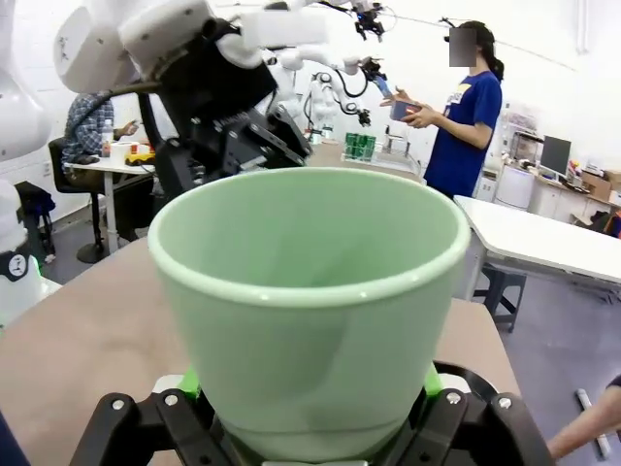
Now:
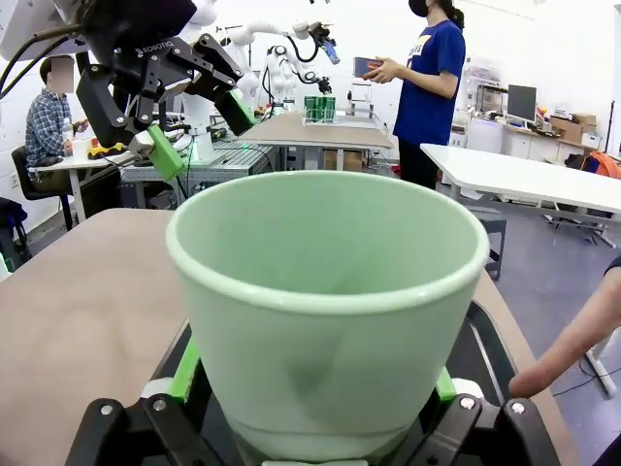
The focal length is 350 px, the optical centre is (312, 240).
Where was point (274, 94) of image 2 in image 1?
[314, 121]
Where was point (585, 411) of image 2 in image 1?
out of view
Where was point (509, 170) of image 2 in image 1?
[537, 233]
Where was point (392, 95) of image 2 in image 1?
[428, 136]
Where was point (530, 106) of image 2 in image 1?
[563, 159]
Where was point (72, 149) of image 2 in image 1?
[110, 150]
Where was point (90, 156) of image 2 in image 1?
[128, 162]
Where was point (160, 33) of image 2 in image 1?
[240, 109]
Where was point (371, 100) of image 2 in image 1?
[408, 137]
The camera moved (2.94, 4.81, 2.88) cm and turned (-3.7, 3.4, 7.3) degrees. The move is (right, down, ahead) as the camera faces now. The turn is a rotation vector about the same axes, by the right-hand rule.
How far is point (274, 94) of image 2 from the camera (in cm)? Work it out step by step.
Same point in image 1: (314, 121)
Lens distortion: too large to triangulate
Depth ≈ 328.6 cm
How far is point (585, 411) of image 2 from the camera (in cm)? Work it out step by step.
Same point in image 1: out of view, so can't triangulate
Depth ≈ 103.6 cm
